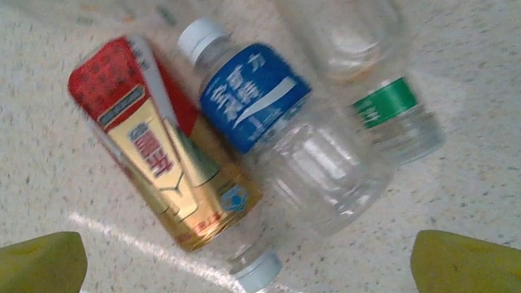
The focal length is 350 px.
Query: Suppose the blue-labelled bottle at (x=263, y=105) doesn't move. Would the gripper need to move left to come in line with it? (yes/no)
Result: No
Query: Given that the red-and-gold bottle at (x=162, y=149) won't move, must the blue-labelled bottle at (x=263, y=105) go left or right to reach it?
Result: Left
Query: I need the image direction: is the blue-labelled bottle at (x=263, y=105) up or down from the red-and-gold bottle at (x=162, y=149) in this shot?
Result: Up
